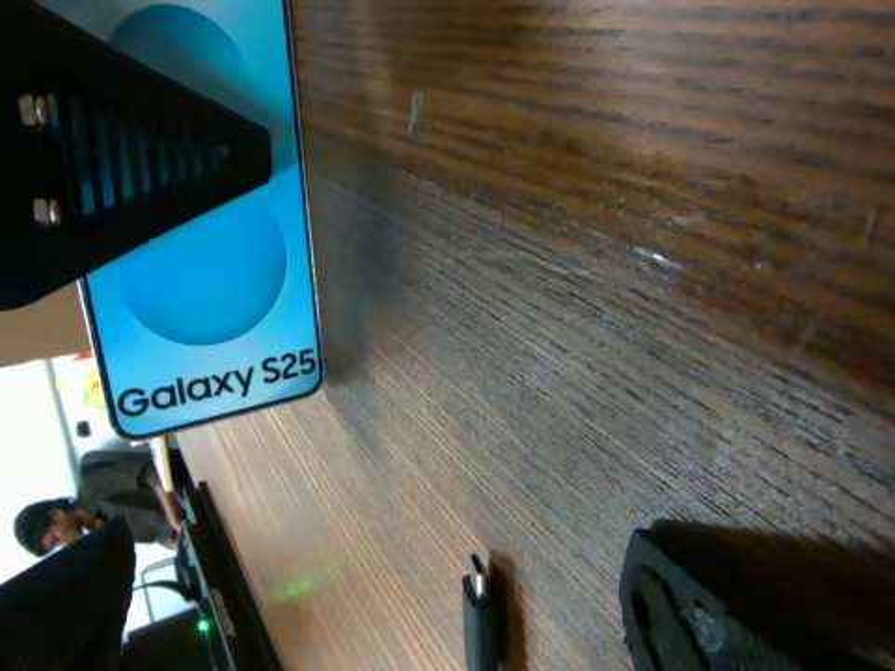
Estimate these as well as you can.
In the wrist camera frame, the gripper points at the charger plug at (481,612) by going down.
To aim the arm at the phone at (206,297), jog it 0.052 metres to the left and 0.007 metres up.
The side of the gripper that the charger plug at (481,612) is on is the right.
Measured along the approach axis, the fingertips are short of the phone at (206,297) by 0.094 metres.
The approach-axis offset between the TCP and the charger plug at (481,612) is 0.025 metres.
